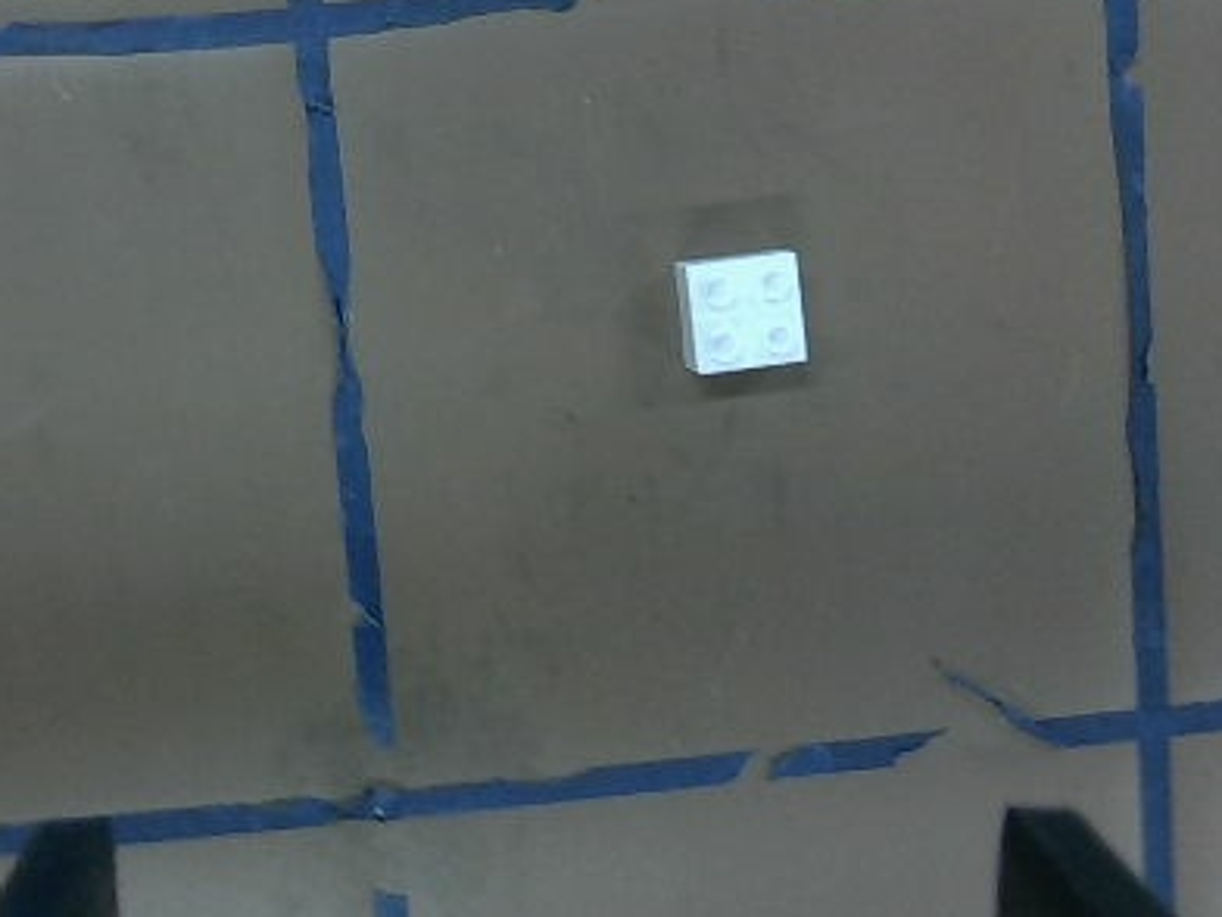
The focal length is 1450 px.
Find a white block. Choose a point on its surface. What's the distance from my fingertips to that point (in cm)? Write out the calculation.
Where the fingertips would meet: at (549, 849), depth: about 16.0 cm
White block: at (737, 297), depth: about 41.3 cm
Ahead = object depth - fingertip depth = 41.3 - 16.0 = 25.3 cm
Right of the fingertips: about 7.2 cm
Down from the fingertips: about -6.6 cm
Total distance = sqrt(ahead^2 + right^2 + down^2) = sqrt(25.3^2 + 7.2^2 + (-6.6)^2) = 27.1 cm
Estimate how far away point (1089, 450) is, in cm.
44.0
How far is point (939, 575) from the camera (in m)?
0.442
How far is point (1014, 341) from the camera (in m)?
0.436
